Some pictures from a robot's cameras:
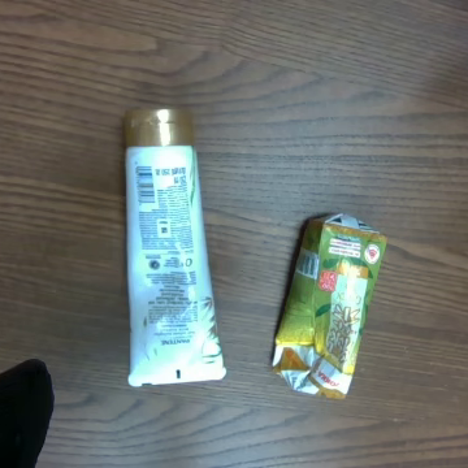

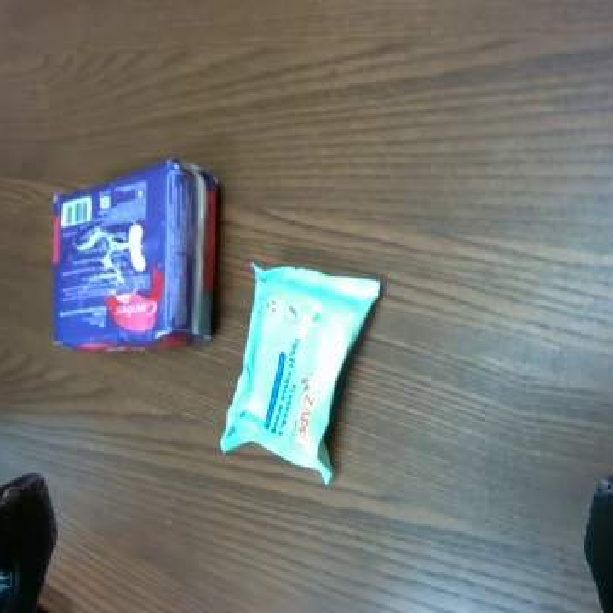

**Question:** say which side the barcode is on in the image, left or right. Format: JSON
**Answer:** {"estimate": "left"}

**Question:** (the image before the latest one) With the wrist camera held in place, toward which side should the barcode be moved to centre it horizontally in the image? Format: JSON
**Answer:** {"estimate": "left"}

